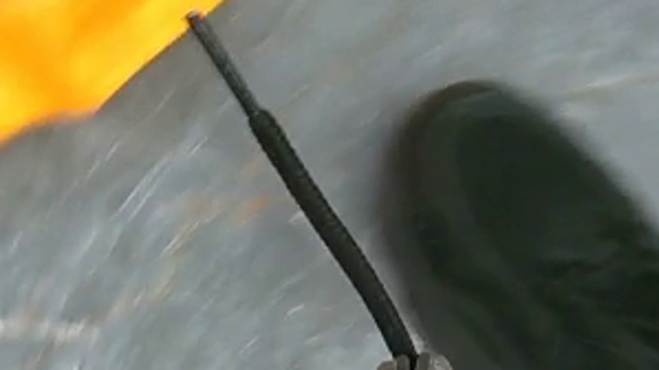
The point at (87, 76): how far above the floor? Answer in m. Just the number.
0.051

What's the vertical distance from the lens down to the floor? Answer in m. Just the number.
0.344

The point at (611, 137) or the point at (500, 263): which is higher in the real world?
point at (500, 263)

